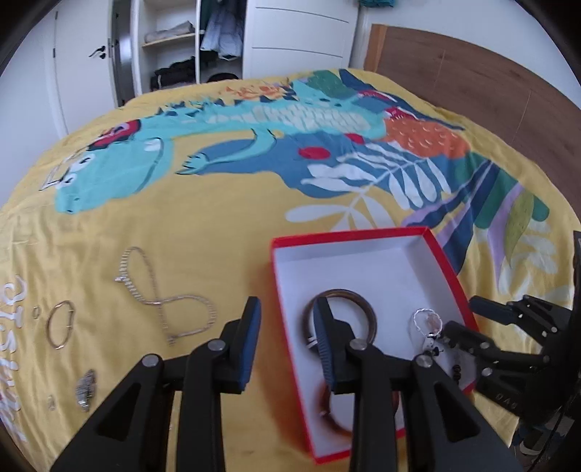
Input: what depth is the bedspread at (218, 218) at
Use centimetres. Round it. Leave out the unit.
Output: 27
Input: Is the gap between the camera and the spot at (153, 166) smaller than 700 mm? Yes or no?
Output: Yes.
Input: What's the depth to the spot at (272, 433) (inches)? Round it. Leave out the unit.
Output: 5
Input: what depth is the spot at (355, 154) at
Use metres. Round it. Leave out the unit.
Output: 0.40
